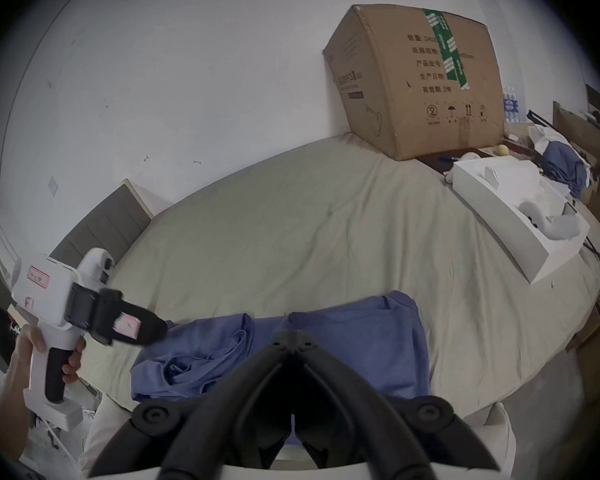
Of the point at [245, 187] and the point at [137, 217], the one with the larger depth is the point at [137, 217].
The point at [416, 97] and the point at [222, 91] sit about 95.9 cm from each other.
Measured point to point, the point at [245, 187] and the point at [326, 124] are 60.9 cm apart.
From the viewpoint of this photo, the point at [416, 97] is 41.0 cm away.
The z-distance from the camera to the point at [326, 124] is 99.8 cm.
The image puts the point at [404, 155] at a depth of 52.9 cm.
